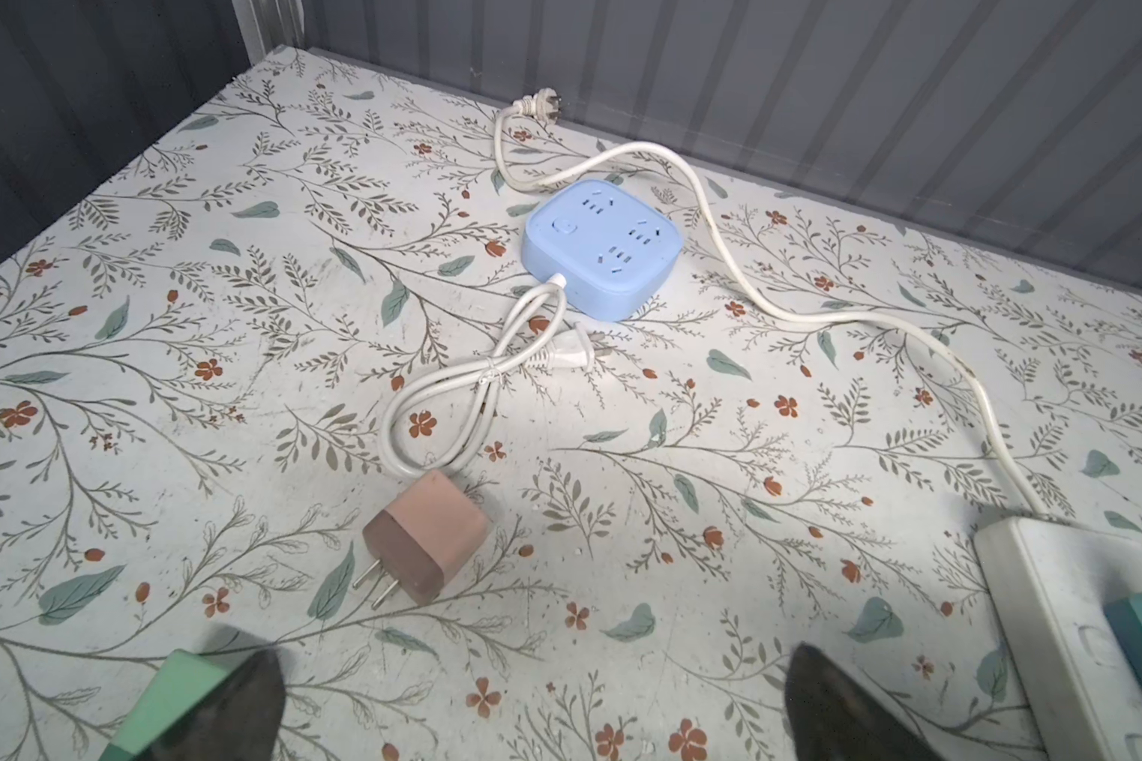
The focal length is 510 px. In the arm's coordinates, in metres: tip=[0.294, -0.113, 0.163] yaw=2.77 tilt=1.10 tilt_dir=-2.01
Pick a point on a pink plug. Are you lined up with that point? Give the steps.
Pink plug: at (424, 535)
Spot straight below the gripper: (482, 740)
Offset right in the picture ≈ -0.031 m
Offset up in the picture ≈ 0.073 m
Picture right, in the arm's axes = (cos(yaw), sin(yaw)) = (cos(2.77), sin(2.77)) = (-0.932, 0.363)
Picture up, in the arm's axes = (-sin(yaw), cos(yaw)) = (-0.363, -0.932)
Move = offset right * picture right + offset up * picture up = -0.031 * (-0.932, 0.363) + 0.073 * (-0.363, -0.932) = (0.002, -0.079) m
New position = tip + move = (0.294, -0.113) + (0.002, -0.079) = (0.296, -0.192) m
Length of the move = sqrt(0.002^2 + (-0.079)^2) = 0.079 m
Lined up (within 0.02 m)? 0.079 >= 0.02, so no
